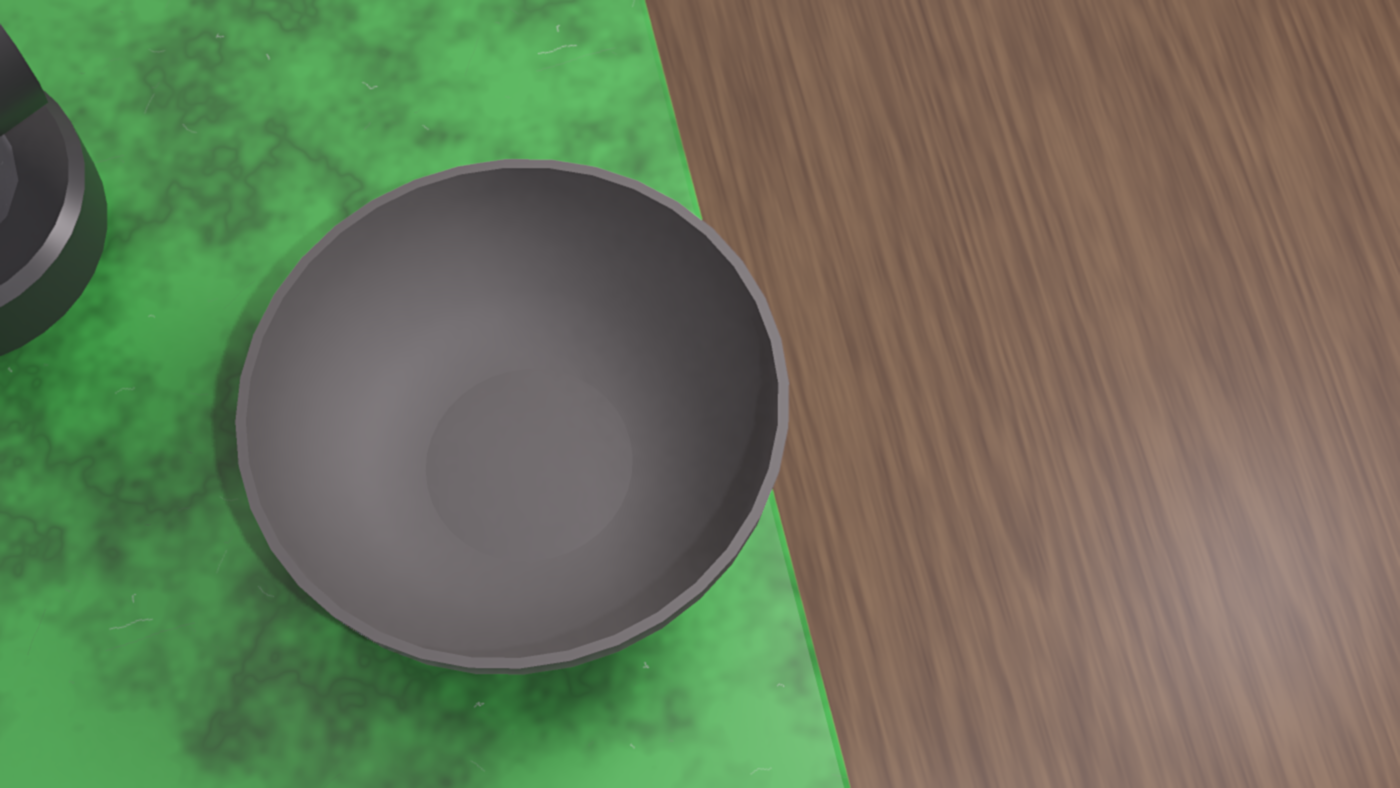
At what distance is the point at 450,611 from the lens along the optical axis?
70.9cm

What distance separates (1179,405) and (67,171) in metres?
1.078

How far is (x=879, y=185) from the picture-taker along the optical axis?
5.770 ft

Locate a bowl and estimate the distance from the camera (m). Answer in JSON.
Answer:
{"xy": [513, 416], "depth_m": 0.742}

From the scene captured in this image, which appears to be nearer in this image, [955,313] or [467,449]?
[467,449]

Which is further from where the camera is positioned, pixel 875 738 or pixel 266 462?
pixel 875 738

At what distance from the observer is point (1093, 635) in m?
1.615

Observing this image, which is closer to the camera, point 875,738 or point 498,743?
point 498,743

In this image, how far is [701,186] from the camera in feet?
5.789

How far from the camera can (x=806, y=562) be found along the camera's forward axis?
1644 mm

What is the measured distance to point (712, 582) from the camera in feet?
2.203

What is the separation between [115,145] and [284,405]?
133 mm

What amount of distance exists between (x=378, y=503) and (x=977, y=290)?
104.2cm

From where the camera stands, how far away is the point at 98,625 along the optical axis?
0.724 metres

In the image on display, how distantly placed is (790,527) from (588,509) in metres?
0.933

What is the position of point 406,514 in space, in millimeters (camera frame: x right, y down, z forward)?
(-89, 37, 729)

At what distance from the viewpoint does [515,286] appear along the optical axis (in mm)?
749

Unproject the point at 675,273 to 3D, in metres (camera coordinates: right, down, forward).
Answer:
(-0.007, -0.037, 0.732)
